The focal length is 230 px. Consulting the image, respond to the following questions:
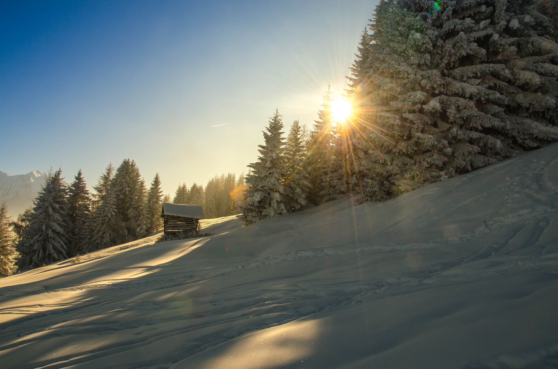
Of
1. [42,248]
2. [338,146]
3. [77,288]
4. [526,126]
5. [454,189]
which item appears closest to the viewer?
[77,288]

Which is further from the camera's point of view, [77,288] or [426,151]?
[426,151]

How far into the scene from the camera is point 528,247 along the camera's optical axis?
414 cm

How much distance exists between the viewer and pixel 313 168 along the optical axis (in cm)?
2102

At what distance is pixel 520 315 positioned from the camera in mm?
1910

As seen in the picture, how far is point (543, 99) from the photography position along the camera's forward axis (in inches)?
441

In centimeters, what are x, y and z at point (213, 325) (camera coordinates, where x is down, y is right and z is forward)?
(170, -79, 282)

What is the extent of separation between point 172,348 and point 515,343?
9.14ft

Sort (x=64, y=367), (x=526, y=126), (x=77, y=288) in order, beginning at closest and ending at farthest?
1. (x=64, y=367)
2. (x=77, y=288)
3. (x=526, y=126)

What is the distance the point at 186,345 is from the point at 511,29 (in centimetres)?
1928

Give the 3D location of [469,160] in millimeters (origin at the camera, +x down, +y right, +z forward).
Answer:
(-1163, 9187, 11266)

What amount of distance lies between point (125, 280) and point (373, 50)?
711 inches

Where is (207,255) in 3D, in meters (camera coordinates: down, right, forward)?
(3.06, -3.09, 10.09)

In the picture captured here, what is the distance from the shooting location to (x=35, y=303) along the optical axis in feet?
15.8

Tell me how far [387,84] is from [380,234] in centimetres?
902

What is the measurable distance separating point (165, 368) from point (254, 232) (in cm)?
1177

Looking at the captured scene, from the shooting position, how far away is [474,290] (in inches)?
103

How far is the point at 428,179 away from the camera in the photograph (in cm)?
1177

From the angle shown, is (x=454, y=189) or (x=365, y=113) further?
(x=365, y=113)

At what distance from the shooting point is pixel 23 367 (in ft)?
7.36

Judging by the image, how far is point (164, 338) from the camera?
8.29 feet

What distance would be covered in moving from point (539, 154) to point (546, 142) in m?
3.33

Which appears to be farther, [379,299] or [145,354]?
[379,299]
